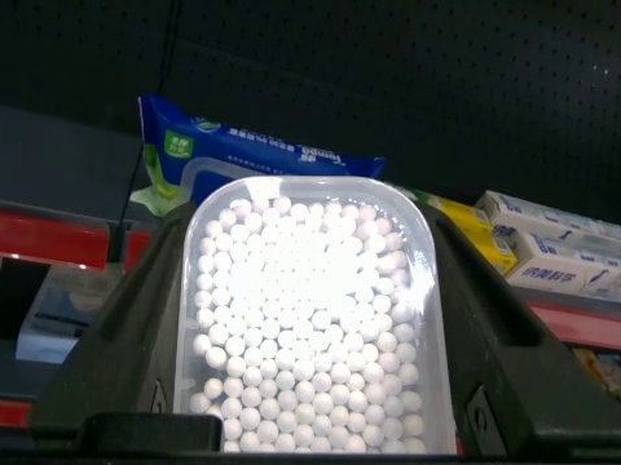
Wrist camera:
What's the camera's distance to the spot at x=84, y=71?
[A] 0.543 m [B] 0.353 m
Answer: A
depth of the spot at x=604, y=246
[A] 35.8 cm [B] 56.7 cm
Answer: B
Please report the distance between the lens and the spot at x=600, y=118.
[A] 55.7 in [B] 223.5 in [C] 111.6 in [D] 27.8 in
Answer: D
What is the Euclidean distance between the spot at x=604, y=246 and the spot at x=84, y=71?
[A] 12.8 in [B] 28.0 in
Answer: B
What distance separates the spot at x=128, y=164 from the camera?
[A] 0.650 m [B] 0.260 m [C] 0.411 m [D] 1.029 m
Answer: C
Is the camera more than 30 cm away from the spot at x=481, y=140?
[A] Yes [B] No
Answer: A
